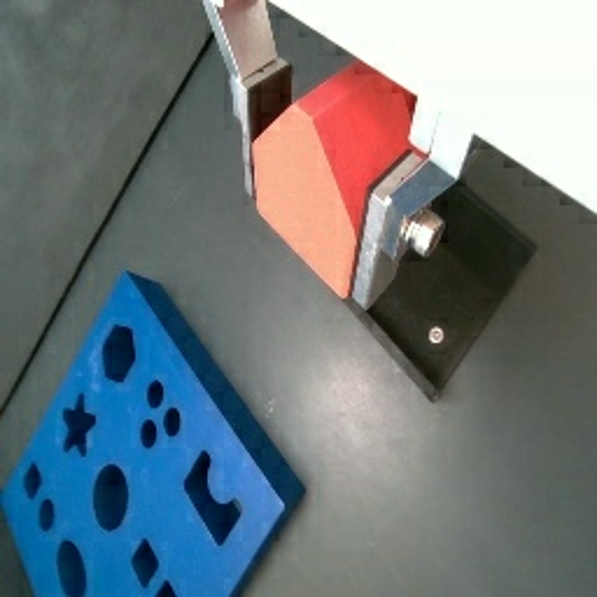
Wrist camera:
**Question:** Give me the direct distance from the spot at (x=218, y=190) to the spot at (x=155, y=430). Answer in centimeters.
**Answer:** 19

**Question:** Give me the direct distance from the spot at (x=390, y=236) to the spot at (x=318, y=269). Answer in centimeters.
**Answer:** 4

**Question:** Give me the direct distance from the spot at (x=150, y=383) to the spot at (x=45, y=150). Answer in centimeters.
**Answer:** 24

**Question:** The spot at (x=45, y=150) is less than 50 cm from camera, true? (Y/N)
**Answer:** Y

